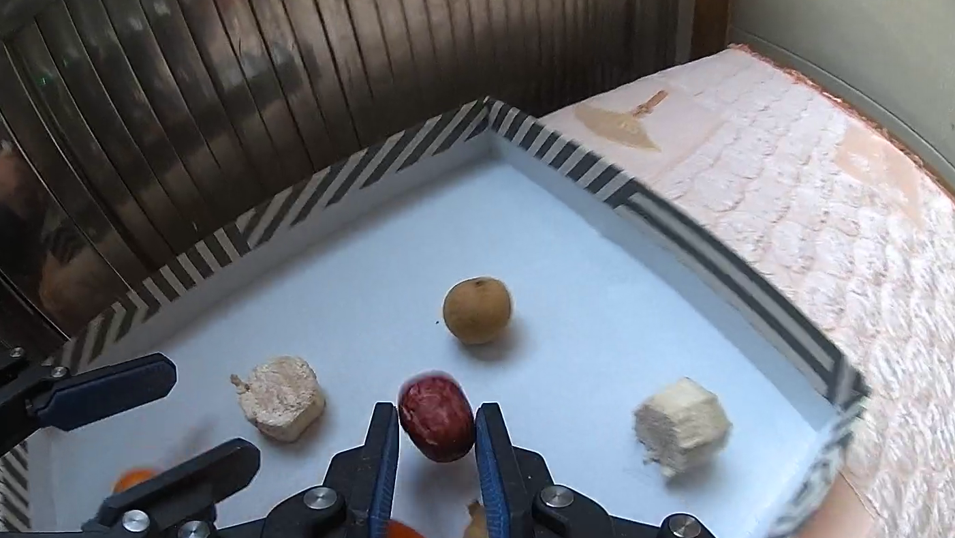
Q1. If you swept your eyes down from the top edge of the picture, which of the dark red date or the brown longan would you come to first?
A) the dark red date
B) the brown longan
A1. B

Q2. If the photo is rotated 90 degrees clockwise, which ends up farther left: the brown longan or the dark red date?
A) the brown longan
B) the dark red date
A2. B

